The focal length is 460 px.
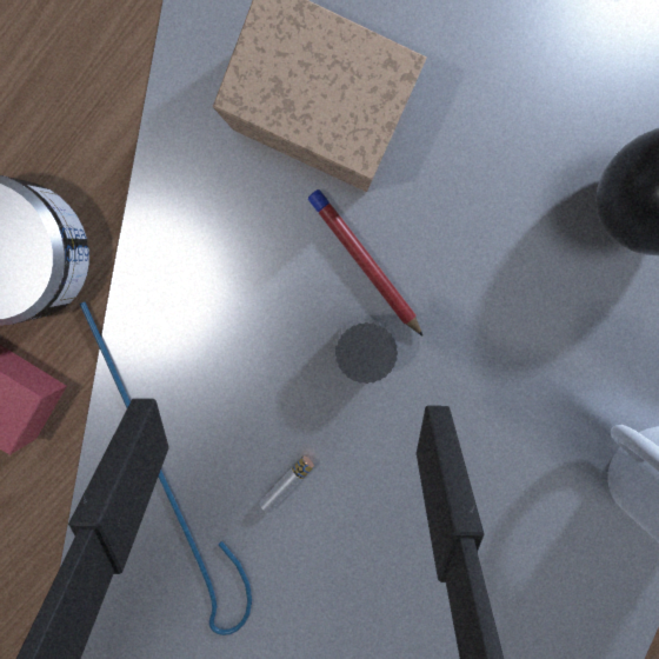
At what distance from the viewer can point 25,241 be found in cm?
25.6

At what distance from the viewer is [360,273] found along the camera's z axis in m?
0.288

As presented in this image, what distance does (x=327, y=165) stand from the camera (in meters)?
0.247

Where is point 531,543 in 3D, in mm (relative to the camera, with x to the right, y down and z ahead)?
(137, 145, 315)

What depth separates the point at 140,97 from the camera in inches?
10.82

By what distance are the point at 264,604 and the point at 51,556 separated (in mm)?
154

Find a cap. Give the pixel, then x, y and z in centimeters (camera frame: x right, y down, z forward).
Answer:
(365,350), at (2.1, 1.2, 26.9)

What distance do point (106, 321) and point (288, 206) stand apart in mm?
138

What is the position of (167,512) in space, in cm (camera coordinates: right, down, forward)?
(-11.1, 12.6, 31.9)

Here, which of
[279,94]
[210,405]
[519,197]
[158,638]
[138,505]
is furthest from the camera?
[158,638]

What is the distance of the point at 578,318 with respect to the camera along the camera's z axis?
0.289 metres

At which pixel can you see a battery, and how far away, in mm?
(286, 484), 302 mm

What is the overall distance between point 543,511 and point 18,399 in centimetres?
34.2

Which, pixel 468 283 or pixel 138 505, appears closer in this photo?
pixel 138 505

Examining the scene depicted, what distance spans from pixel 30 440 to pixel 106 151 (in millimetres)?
192

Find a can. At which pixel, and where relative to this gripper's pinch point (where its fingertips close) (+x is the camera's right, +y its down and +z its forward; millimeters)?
(38, 252), offset (-151, -71, 124)

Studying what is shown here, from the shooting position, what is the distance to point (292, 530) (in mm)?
318

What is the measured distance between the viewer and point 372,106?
0.228 meters

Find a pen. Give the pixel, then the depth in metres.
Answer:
(364,260), 0.277 metres

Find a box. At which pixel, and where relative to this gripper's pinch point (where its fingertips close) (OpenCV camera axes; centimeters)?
[317,87], offset (0.5, -14.6, 9.4)

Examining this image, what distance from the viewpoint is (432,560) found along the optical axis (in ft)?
1.048

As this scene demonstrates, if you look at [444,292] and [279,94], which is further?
[444,292]
